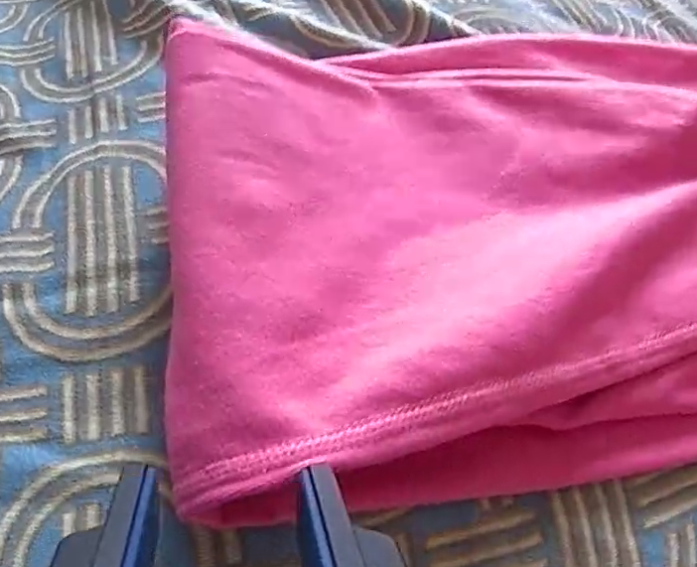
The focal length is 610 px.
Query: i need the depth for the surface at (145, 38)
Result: 243 mm
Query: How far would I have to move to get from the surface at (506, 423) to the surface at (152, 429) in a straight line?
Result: 94 mm
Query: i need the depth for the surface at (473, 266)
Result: 168 mm
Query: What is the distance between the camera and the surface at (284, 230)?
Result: 160 mm
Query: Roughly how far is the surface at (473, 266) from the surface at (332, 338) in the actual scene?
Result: 48 mm
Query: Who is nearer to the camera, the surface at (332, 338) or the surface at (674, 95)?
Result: the surface at (332, 338)
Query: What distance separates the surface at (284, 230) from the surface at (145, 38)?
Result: 144 mm
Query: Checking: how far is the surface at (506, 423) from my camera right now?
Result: 151 mm
